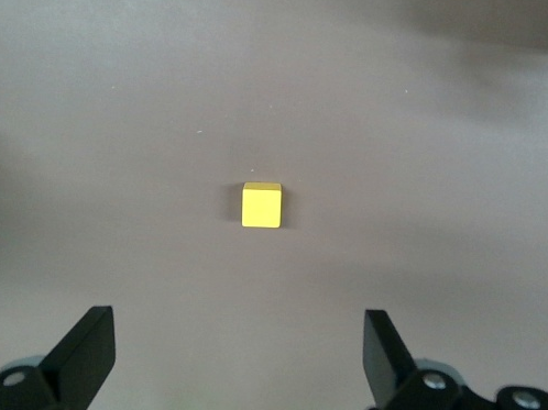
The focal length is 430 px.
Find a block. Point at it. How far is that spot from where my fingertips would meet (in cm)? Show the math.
Where the fingertips would meet: pixel (243, 320), depth ≈ 16.4 cm
Block: pixel (261, 203), depth ≈ 55.1 cm
Ahead = object depth - fingertip depth = 55.1 - 16.4 = 38.7 cm
Right of the fingertips ≈ -0.2 cm
Down from the fingertips ≈ -1.0 cm
Distance = sqrt(ahead^2 + right^2 + down^2) = sqrt(38.7^2 + (-0.2)^2 + (-1.0)^2) = 38.7 cm
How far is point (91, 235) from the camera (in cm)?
61.8
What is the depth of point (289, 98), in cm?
58.0
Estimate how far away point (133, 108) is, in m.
0.59
